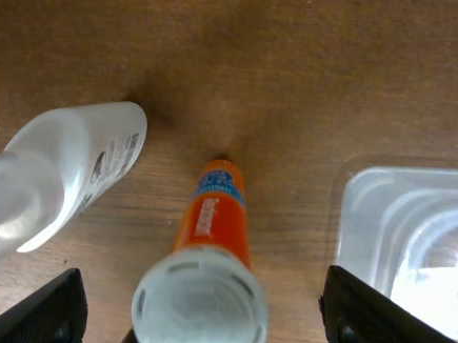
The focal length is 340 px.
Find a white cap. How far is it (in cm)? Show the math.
Pixel: (200, 301)
Opposite edges: (134, 299), (265, 299)
Span in the image = 265 − 134 = 131 px
True span ≈ 3.3 cm
Distance from the camera = focal length × true span / span in the image = 340 × 3.3 / 131 = 8.6 cm
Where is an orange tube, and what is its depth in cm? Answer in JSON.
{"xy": [214, 223], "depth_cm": 11.4}
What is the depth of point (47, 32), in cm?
20.6
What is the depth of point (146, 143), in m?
0.215
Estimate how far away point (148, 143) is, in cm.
21.5
